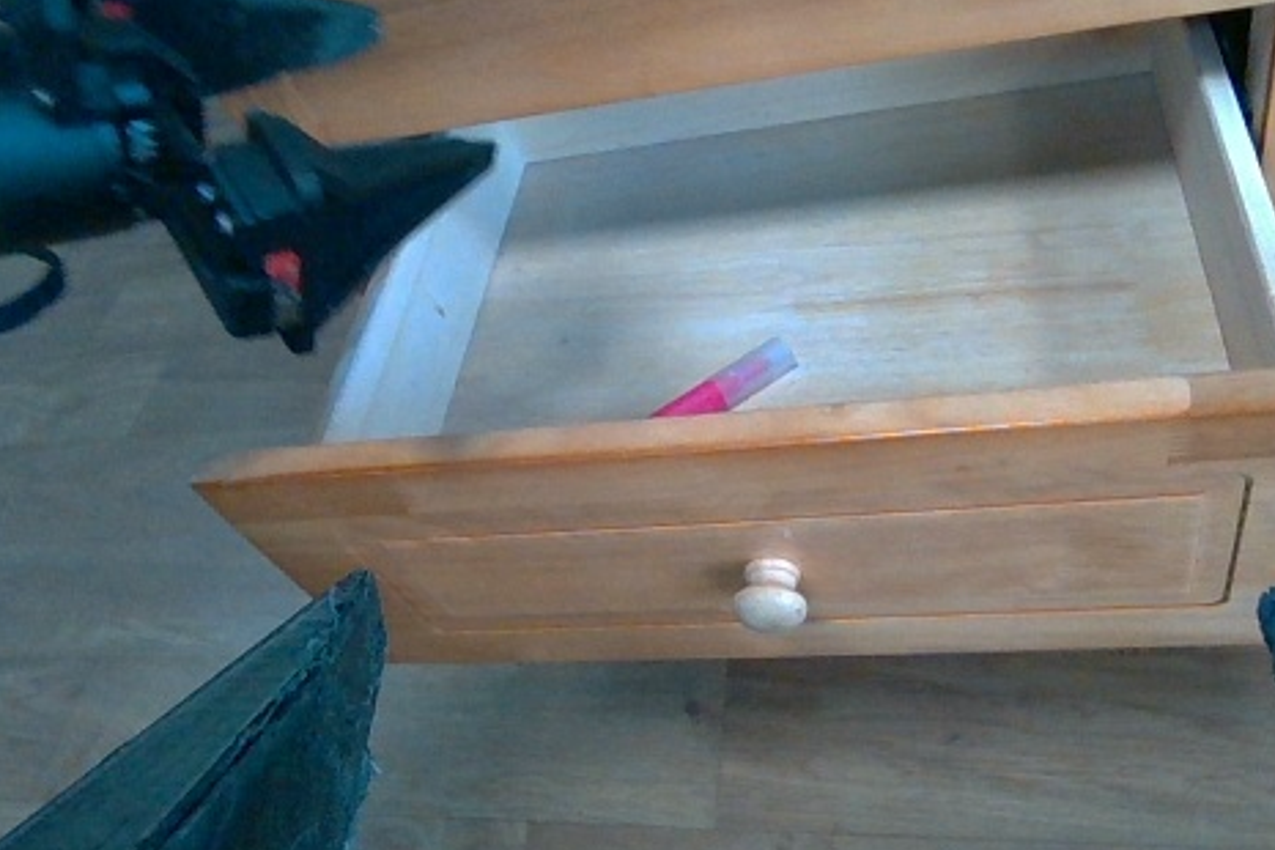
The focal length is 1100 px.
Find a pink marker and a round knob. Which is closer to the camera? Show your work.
Pink marker: pixel (763, 366), depth ≈ 46.3 cm
Round knob: pixel (769, 607), depth ≈ 34.5 cm
Compare the depths: 34.5 < 46.3
Closer to the camera: round knob
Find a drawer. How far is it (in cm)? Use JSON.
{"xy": [1062, 423], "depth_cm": 28.9}
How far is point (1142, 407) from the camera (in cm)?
28.4
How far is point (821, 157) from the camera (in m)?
0.546
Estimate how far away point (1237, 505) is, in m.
0.310
